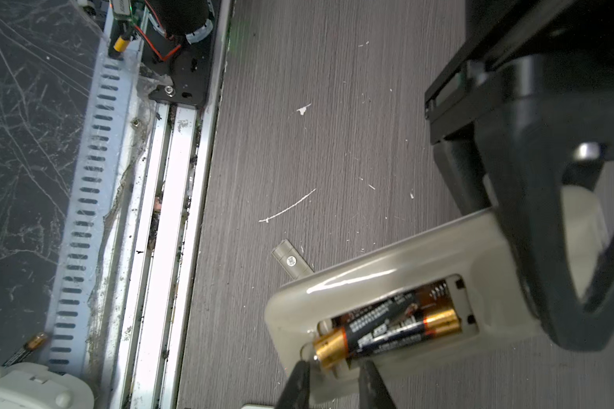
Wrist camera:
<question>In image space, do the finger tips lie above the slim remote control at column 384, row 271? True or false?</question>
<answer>false</answer>
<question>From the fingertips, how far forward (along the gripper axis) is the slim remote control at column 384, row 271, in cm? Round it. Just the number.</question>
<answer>2</answer>
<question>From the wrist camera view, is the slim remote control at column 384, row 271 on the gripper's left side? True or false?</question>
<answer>false</answer>
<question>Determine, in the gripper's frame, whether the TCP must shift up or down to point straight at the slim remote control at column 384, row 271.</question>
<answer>up</answer>
